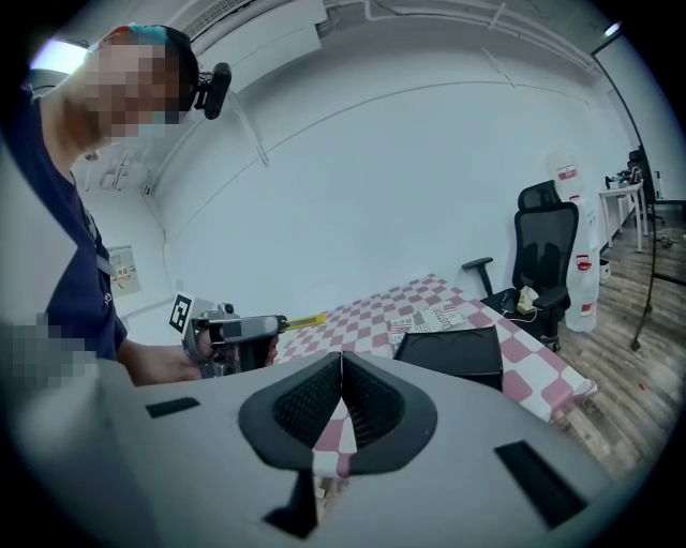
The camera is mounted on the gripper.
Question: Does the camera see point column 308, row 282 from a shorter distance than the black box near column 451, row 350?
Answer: No

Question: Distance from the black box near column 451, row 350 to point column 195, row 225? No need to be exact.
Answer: 217 centimetres

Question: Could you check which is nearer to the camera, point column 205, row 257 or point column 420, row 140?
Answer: Point column 420, row 140

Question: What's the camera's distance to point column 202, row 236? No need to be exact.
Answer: 132 centimetres

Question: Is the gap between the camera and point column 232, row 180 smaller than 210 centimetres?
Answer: Yes

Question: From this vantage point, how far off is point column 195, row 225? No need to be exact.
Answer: 132 centimetres

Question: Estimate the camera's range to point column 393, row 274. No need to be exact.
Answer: 108 centimetres

